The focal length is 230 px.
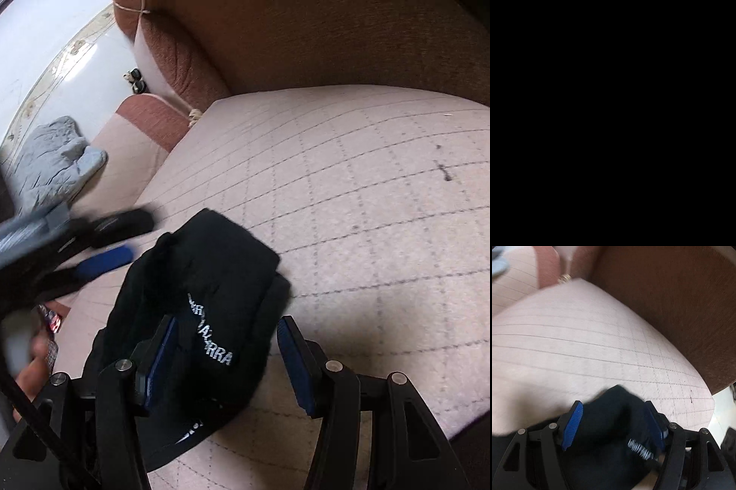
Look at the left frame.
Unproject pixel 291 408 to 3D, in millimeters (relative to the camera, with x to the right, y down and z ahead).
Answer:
(27, 85, 96)

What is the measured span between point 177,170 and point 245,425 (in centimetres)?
42.6

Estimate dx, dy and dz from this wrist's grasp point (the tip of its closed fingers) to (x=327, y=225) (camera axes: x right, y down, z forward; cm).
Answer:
(6.5, -5.7, 1.9)

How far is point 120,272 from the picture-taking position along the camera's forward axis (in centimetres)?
37.2

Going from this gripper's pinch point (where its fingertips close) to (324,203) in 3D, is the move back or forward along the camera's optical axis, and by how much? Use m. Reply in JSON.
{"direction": "forward", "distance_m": 0.030}

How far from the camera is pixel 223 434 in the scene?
10.8 centimetres

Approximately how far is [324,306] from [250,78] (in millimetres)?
506

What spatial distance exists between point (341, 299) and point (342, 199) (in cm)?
7.0

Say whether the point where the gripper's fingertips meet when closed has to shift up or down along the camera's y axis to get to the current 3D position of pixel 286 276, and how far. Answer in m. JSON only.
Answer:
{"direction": "up", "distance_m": 0.023}

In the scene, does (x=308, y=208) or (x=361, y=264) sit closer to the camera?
(x=361, y=264)

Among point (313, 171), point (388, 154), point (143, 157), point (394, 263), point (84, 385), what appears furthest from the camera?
point (143, 157)

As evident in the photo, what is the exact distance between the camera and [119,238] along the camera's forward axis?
0.110 meters

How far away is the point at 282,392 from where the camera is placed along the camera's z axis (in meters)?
0.105

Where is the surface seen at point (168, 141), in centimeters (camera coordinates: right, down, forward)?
(-20.1, -28.4, 55.4)

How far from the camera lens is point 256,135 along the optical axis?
0.283m

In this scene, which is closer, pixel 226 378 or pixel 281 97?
pixel 226 378

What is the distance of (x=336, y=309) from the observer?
0.114m

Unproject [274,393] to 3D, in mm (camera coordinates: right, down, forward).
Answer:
(18, 82, 107)

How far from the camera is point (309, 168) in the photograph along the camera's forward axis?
186 millimetres

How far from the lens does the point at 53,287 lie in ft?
0.432

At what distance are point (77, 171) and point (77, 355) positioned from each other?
1.514ft

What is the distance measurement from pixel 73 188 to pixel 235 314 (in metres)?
0.607

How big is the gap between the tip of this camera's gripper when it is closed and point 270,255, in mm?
51

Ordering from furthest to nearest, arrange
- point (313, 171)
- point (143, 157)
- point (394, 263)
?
point (143, 157) > point (313, 171) > point (394, 263)

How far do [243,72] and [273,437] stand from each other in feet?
1.952

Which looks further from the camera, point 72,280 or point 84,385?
point 72,280

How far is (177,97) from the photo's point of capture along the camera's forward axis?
0.520 meters
